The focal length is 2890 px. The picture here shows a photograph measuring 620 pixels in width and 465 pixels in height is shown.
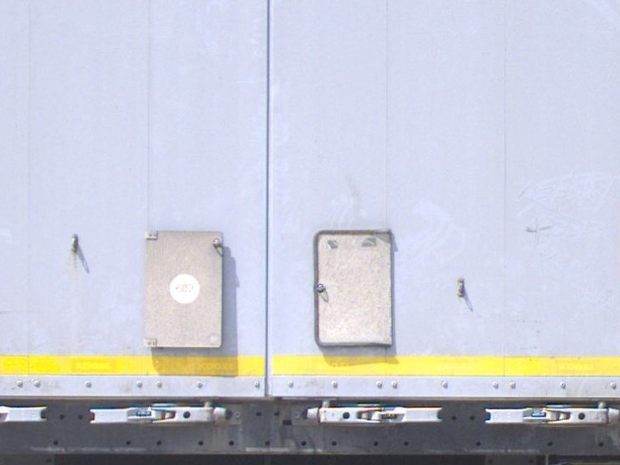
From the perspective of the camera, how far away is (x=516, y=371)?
24.7 ft

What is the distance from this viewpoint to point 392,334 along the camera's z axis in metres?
7.83

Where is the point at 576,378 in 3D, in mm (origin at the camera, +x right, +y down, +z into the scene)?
(696, 379, 7519)

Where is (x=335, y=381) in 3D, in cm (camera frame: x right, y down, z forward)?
(7, 38, 750)

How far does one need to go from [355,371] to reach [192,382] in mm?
426

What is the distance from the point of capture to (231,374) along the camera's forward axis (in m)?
7.55

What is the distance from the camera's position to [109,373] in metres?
7.55

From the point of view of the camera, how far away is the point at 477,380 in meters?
7.51

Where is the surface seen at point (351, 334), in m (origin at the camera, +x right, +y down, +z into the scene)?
(0.11, 0.27, 7.84)

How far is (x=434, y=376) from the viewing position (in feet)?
24.7

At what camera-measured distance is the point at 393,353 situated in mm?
7807

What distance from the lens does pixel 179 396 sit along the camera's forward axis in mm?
7770

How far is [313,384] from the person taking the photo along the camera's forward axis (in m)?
7.54

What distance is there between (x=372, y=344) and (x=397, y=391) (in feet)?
1.10
